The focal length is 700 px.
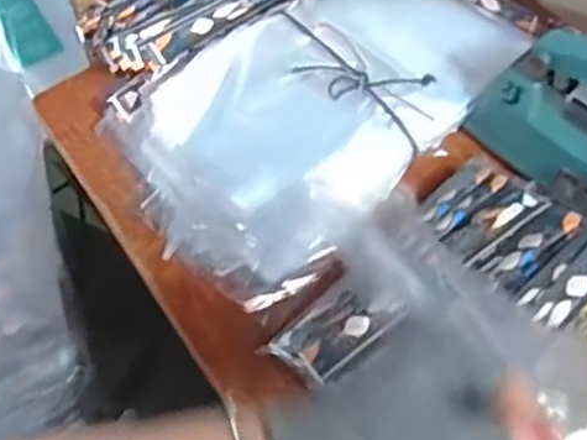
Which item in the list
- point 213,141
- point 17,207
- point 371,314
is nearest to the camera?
point 371,314

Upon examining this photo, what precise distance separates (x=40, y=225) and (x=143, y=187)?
136mm

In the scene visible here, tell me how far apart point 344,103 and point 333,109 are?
0.01m

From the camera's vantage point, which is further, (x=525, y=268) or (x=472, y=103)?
(x=472, y=103)

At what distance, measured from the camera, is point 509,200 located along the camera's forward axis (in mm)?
591

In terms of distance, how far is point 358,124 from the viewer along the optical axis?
610 mm

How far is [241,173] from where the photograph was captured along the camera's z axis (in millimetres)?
593

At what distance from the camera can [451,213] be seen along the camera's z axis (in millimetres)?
586

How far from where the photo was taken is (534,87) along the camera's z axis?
598mm

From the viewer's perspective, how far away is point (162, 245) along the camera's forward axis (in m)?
0.59

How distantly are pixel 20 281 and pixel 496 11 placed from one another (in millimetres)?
543

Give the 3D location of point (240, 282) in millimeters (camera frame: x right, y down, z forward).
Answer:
(-46, 50, 591)

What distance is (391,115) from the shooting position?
24.41 inches

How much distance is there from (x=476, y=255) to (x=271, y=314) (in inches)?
6.54

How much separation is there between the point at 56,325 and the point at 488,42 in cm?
49.4

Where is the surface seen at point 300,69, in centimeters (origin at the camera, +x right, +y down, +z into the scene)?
(0.6, -13.6, 62.0)

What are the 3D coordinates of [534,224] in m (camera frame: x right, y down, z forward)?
(0.186, 0.000, 0.579)

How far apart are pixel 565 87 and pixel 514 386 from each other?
30.7 cm

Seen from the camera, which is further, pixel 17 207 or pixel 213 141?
pixel 17 207

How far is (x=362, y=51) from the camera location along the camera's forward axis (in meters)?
0.63

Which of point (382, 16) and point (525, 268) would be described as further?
point (382, 16)

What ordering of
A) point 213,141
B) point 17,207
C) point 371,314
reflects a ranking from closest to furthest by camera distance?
point 371,314, point 213,141, point 17,207

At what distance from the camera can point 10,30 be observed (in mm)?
896
